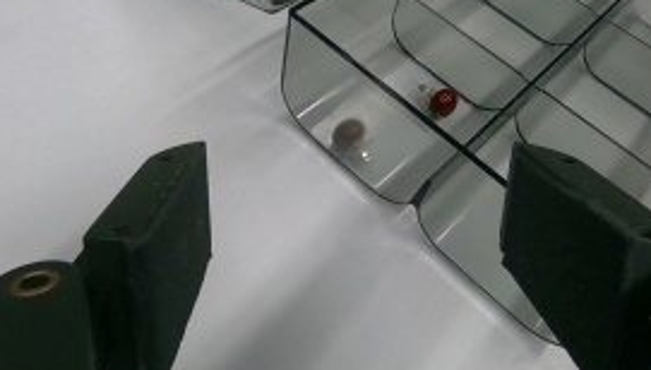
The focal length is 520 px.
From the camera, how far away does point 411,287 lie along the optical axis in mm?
162

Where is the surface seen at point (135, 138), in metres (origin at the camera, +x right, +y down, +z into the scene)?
(-0.063, -0.016, 0.171)

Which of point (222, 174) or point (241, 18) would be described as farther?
point (241, 18)

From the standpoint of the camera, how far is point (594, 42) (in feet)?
0.776

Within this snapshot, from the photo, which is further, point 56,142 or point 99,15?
point 99,15

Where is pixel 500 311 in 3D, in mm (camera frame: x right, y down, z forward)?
(53, 38, 164)

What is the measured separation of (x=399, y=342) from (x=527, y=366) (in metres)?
0.038

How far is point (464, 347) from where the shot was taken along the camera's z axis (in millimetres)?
156

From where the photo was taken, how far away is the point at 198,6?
0.683 feet

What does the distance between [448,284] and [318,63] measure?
79 mm

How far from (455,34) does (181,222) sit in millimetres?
176

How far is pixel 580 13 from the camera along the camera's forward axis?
0.247m

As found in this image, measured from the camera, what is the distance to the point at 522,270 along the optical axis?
0.092 metres

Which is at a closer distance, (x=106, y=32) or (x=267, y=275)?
(x=267, y=275)

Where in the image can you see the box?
(572,63)

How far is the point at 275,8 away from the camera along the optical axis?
159 millimetres

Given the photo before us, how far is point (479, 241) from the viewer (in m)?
0.174

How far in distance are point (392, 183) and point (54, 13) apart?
0.471 ft
